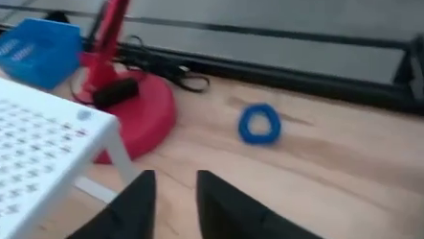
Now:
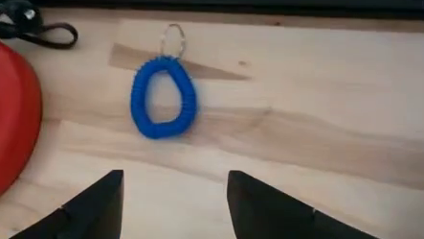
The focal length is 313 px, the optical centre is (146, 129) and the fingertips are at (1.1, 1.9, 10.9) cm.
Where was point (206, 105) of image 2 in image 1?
[286, 132]
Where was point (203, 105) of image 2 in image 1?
[284, 131]
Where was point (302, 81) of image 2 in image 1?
[346, 130]
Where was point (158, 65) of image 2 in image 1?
[258, 107]
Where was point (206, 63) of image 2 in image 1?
[287, 114]
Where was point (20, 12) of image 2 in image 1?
[178, 67]
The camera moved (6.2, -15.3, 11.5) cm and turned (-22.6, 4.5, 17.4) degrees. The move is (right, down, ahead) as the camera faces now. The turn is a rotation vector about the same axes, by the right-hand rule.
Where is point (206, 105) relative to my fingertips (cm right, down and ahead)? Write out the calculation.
Match in image 1: (286, 132)
Lens distortion: small
Without the rotation = (286, 132) rotated by (22.6, -4.5, -17.4) degrees = (245, -37)
Shift in y = -37 - 105 = -142 px
Pixels from centre = -37 - 129 = -166 px
Depth = (focal length * move down - pixels from centre * move ahead) / shift = (313 * (-15.3) - (-166) * 11.5) / (-142) = (-4788.9 - (-1909)) / (-142) = -2879.9 / (-142) = 20.3 cm
Right of the camera = (x - centre x) * depth / focal length = (206 - 146) * 20.3 / 313 = 3.9 cm
Down from the camera = (y - centre y) * depth / focal length = (105 - 129) * 20.3 / 313 = -1.6 cm
From the fingertips = (right, down, depth) - fingertips = (3.9, -1.6, 20.3) - (1.1, 1.9, 10.9) = (2.8, -3.5, 9.4) cm
Between the fingers? no
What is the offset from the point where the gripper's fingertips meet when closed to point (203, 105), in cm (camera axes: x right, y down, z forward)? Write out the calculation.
Match in image 1: (284, 131)
Lens distortion: small
Without the rotation = (284, 131) rotated by (22.6, -4.5, -17.4) degrees = (243, -38)
Shift in y = -38 - 105 = -143 px
Pixels from centre = -38 - 129 = -167 px
Depth = (focal length * move down - pixels from centre * move ahead) / shift = (313 * (-15.3) - (-167) * 11.5) / (-143) = (-4788.9 - (-1920.5)) / (-143) = -2868.4 / (-143) = 20.1 cm
Right of the camera = (x - centre x) * depth / focal length = (203 - 146) * 20.1 / 313 = 3.7 cm
Down from the camera = (y - centre y) * depth / focal length = (105 - 129) * 20.1 / 313 = -1.5 cm
From the fingertips = (right, down, depth) - fingertips = (3.7, -1.5, 20.1) - (1.1, 1.9, 10.9) = (2.6, -3.4, 9.2) cm
Between the fingers? no
